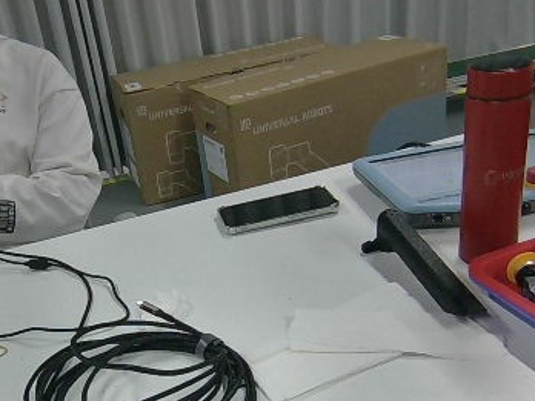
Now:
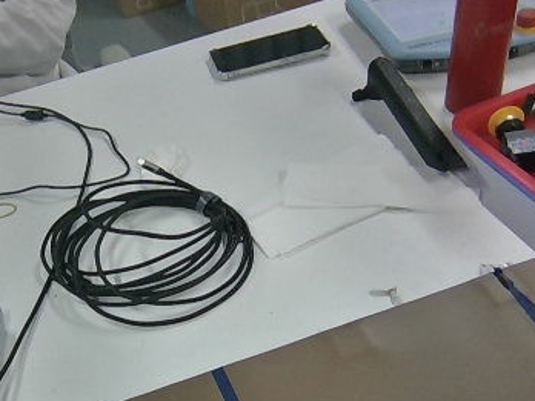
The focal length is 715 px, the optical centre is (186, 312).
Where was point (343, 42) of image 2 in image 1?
[352, 201]
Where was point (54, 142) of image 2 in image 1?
[55, 288]
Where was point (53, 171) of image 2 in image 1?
[49, 315]
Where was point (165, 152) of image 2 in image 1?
[166, 297]
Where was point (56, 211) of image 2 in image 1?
[47, 353]
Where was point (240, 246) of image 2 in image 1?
[242, 390]
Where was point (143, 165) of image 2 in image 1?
[142, 306]
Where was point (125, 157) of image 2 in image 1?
[125, 302]
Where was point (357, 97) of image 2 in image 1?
[367, 249]
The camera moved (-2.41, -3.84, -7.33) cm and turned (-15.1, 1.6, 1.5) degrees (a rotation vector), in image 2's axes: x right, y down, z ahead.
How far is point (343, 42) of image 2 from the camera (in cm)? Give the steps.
Match in image 1: (352, 201)
Lens distortion: small
Corrected for the turn = (352, 201) rotated by (15.1, -1.6, -1.5) degrees = (338, -8)
Disparity in y = -8 − 42 = -50 px
Pixels from centre = -8 − 312 = -320 px
Depth = (focal length × move down − pixels from centre × move ahead) / disparity = (715 × (-3.84) − (-320) × (-7.33)) / (-50) = (-2745.6 − 2345.6) / (-50) = -5091.2 / (-50) = 101.8 cm
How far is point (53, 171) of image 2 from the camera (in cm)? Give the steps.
Match in image 1: (49, 315)
Lens distortion: small
Corrected for the turn = (49, 315) rotated by (15.1, -1.6, -1.5) degrees = (21, 126)
Disparity in y = 126 − 171 = -45 px
Pixels from centre = 126 − 312 = -186 px
Depth = (focal length × move down − pixels from centre × move ahead) / disparity = (715 × (-3.84) − (-186) × (-7.33)) / (-45) = (-2745.6 − 1363.38) / (-45) = -4108.98 / (-45) = 91.3 cm
